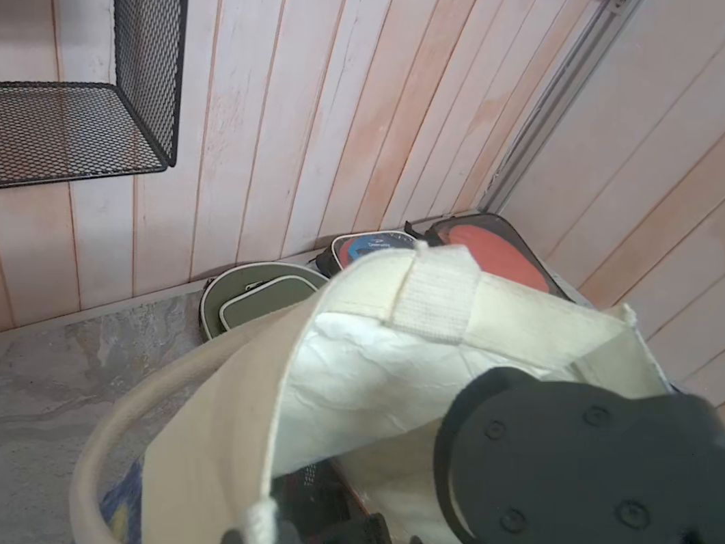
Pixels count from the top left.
From where this photo was taken, how far away is the spot at pixel <400, 61>, in inches?
22.3 inches

What's the length of the vector from the spot at pixel <462, 102> to the spot at pixel <490, 236>, in inches?
8.1 inches

Does the spot at pixel <261, 274> appear closer to the camera than the spot at pixel <722, 258> in this picture? Yes or no?
yes

Is the spot at pixel <377, 252> further away from the camera than the spot at pixel <462, 102>? Yes or no?
no

